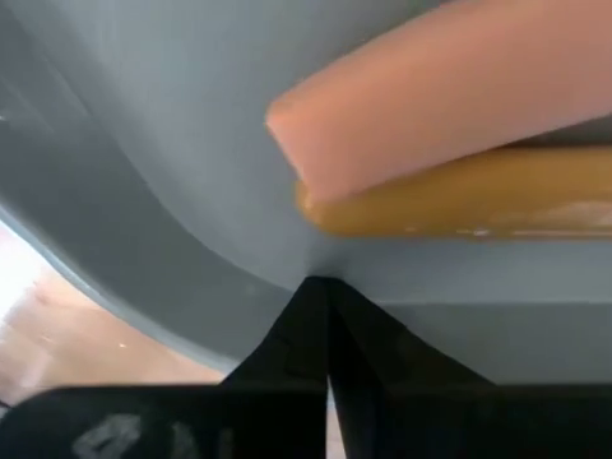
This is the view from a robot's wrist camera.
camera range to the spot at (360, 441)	7.3cm
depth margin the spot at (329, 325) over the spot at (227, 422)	5.5cm
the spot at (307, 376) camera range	6.0cm
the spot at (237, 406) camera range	3.4cm
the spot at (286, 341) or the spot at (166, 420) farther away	The spot at (286, 341)
